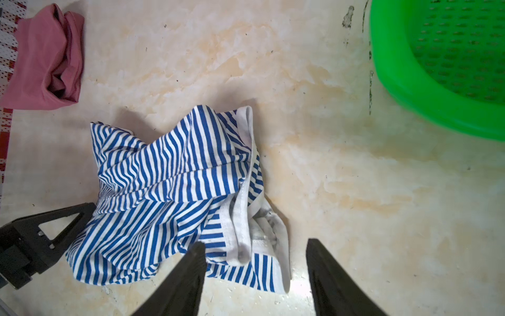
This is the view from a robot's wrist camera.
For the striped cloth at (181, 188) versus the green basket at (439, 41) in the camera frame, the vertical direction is down.
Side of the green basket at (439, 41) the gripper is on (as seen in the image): left
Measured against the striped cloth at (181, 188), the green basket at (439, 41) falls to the right in the image.
